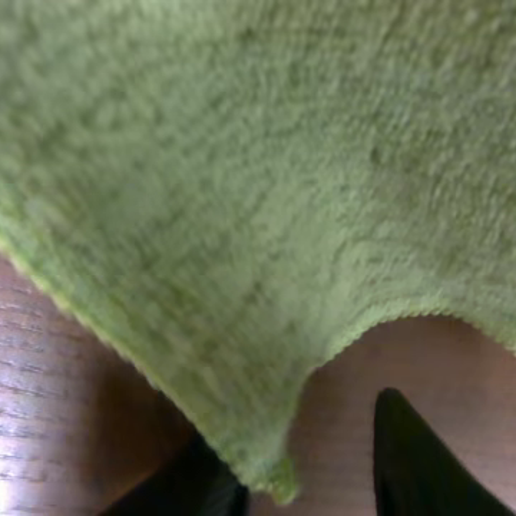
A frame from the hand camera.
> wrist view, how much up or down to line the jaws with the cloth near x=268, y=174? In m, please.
up 0.050m
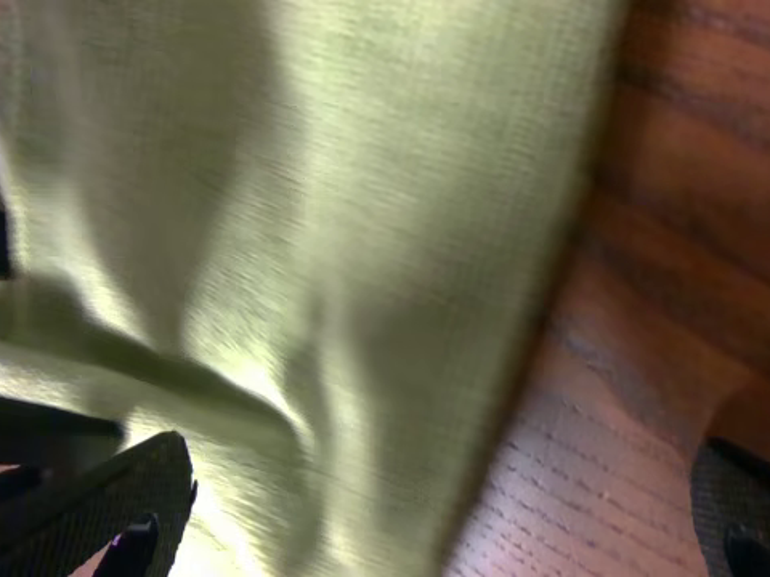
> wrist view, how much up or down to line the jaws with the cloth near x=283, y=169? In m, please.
up 0.046m
